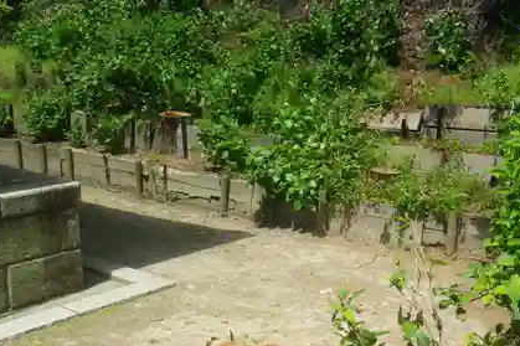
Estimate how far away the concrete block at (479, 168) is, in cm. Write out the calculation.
Opposite edges: (462, 159), (496, 159)
True span: about 35.5 cm
Span in pixels = 496 - 462 = 34 px
Focal length: about 760 px
Depth = focal length * true span / span in pixels = 760 * 35.5 / 34 = 793.5 cm
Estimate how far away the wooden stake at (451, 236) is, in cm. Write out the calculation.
Opposite edges: (453, 212), (450, 256)
True span: about 40.4 cm
Span in pixels = sqrt((453 - 450)^2 + (256 - 212)^2) = 44 px
Depth = focal length * true span / span in pixels = 760 * 40.4 / 44 = 697.8 cm
